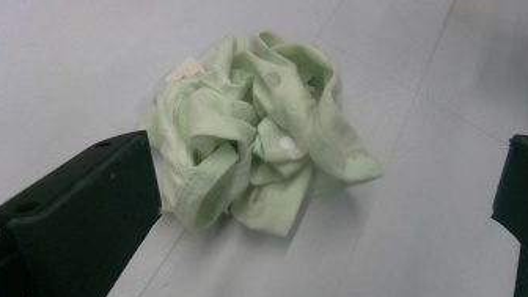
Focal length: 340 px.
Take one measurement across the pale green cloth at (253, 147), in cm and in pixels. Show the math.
True size ≈ 11.7 cm
Endpoints: (209, 51), (290, 227)
Apparent size = √((290 - 209)² + (227 - 51)²) = 194 px
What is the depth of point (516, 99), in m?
0.301
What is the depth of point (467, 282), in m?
0.218
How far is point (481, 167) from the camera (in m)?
0.260
